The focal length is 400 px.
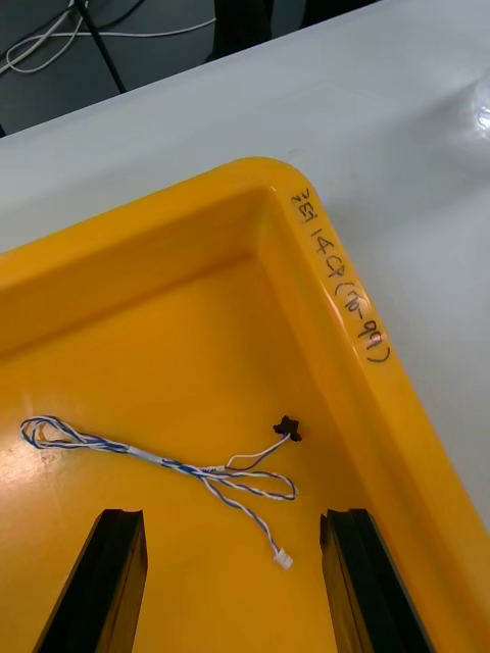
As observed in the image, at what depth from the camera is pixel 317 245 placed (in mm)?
168

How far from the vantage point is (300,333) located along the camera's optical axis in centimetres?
21.2

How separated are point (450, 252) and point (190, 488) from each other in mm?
201

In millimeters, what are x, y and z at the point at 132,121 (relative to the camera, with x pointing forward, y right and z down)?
(260, -68, -133)

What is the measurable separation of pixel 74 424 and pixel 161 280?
9.0 cm

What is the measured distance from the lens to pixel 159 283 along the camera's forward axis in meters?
0.220

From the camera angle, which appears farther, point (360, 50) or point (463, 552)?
point (360, 50)

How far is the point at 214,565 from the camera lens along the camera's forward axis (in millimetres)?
199

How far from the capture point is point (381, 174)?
251mm

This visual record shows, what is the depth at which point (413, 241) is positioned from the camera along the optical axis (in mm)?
241

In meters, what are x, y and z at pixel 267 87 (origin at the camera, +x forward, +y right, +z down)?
(0.266, 0.021, -0.159)

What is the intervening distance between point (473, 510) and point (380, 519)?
0.066m

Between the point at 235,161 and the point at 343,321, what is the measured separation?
0.086 meters

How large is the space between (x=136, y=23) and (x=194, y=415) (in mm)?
1231

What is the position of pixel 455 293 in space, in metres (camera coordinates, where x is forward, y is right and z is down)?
(0.234, 0.128, -0.019)

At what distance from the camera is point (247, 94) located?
264 millimetres

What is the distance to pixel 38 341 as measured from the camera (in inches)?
8.71

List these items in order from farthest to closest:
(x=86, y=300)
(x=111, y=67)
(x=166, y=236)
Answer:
(x=111, y=67) > (x=86, y=300) > (x=166, y=236)

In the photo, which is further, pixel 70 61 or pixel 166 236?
pixel 70 61

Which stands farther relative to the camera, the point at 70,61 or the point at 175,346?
the point at 70,61

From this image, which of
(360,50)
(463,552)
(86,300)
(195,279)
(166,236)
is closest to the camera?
(463,552)

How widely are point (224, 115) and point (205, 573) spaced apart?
10.53 inches

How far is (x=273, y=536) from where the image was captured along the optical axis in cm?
20.2
